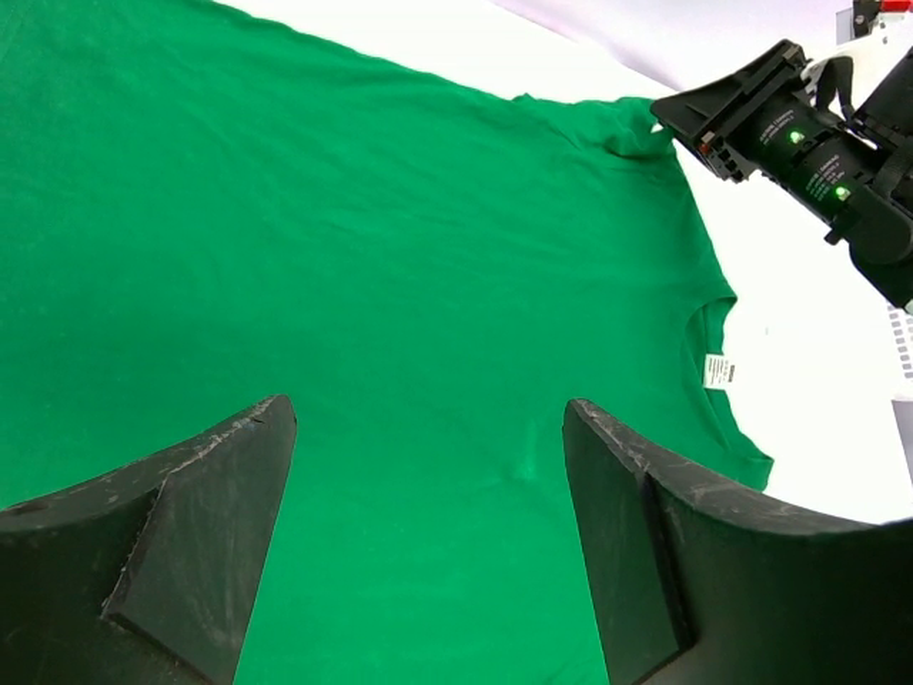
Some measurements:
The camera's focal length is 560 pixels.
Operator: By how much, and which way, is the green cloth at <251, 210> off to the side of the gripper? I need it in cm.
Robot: 12.2 centimetres left
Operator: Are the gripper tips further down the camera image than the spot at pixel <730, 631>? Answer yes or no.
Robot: no
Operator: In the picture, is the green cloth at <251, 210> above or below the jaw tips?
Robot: above
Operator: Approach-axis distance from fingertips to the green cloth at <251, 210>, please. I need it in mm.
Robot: 216 millimetres
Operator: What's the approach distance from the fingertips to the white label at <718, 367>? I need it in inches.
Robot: 9.0 inches
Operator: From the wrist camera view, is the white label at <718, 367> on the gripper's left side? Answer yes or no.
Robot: no
